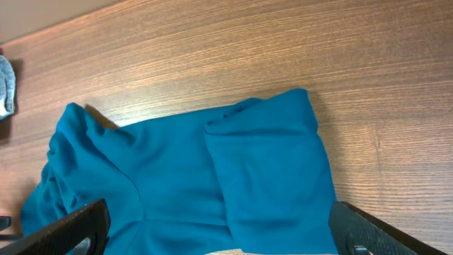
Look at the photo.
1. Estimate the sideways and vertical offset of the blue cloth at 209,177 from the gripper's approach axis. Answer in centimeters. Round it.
2 left / 12 down
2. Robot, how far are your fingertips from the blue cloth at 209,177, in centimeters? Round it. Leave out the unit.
22
